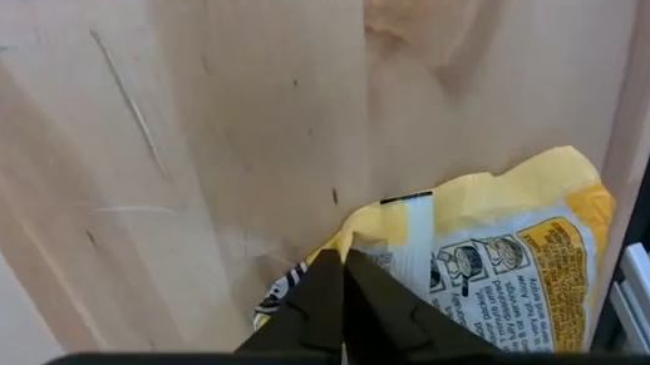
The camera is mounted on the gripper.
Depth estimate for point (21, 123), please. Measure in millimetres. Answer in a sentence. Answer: From the lens, point (21, 123) is about 76 mm away.
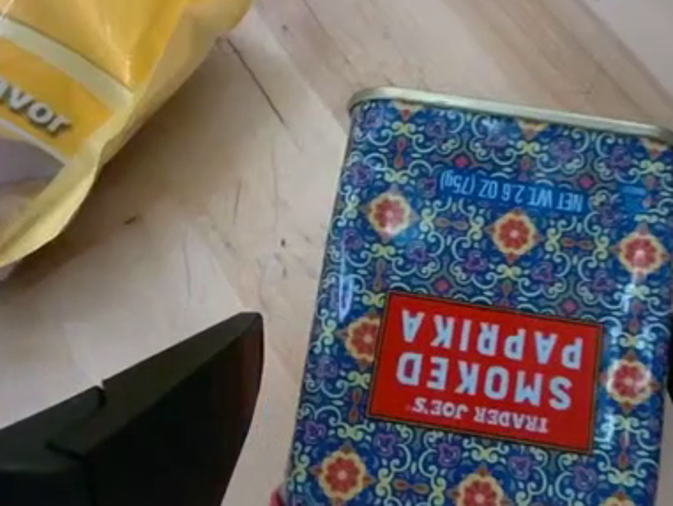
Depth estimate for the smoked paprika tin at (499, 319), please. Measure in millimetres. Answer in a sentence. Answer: From the lens, the smoked paprika tin at (499, 319) is about 93 mm away.
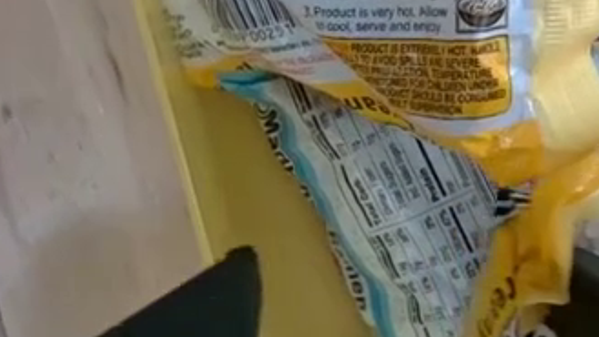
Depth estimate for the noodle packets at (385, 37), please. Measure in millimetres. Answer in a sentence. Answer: From the lens, the noodle packets at (385, 37) is about 102 mm away.
